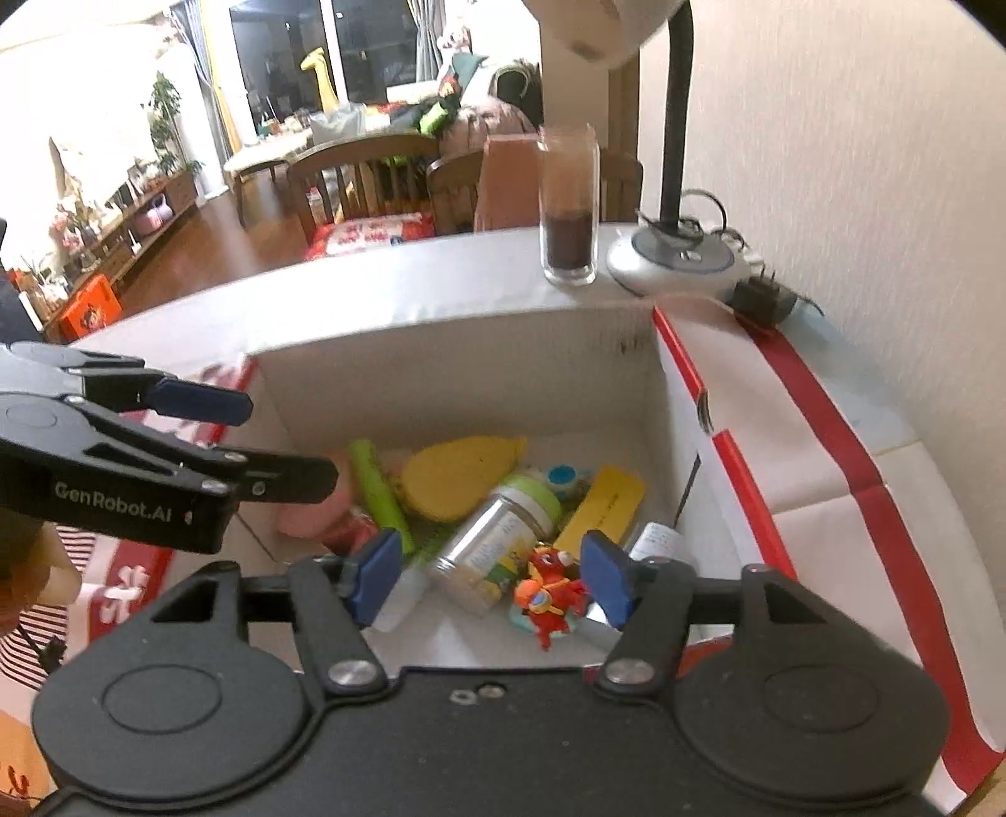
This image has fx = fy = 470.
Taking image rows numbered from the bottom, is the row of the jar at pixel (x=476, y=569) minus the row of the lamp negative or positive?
Negative.
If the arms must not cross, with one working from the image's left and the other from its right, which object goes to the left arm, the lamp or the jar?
The jar.
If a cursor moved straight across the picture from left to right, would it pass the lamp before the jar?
No.
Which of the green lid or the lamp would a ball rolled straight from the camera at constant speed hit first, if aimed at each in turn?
The green lid.
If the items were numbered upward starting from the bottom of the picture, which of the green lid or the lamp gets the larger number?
The lamp.
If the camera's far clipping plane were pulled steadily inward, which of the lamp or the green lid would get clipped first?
The lamp.
